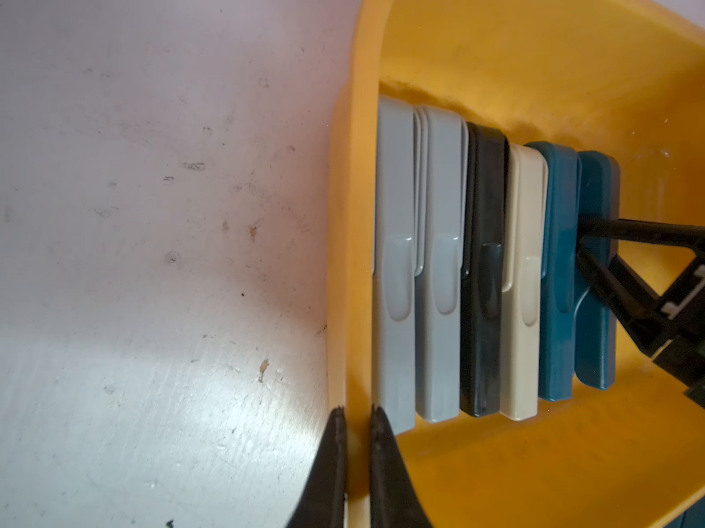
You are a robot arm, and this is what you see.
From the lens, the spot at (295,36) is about 136 mm away.
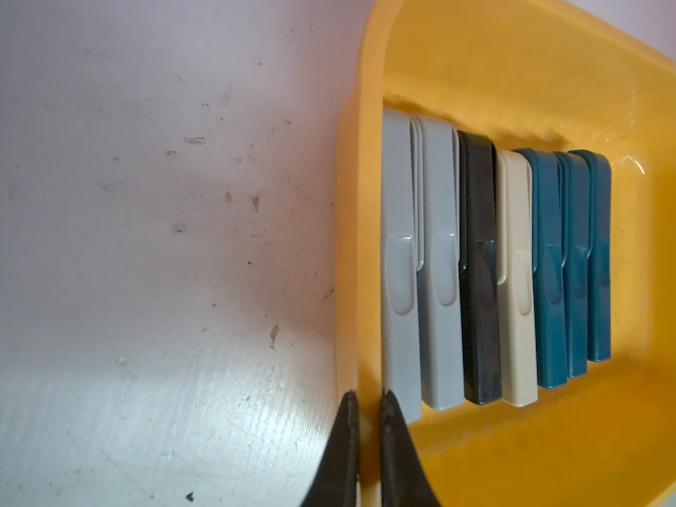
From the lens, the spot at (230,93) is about 136 mm away.
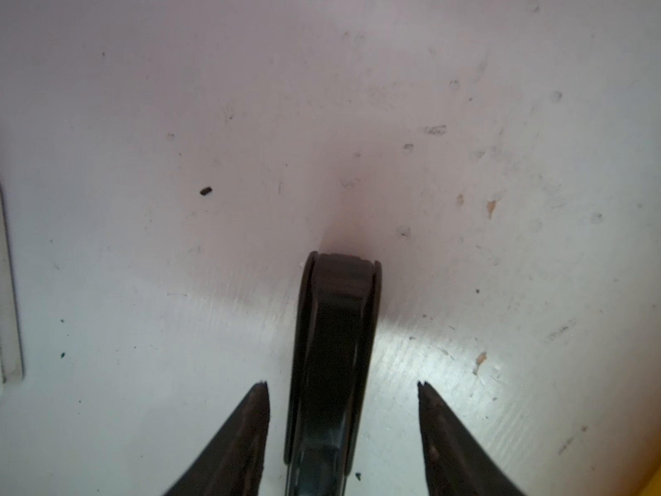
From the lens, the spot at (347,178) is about 109 mm away.
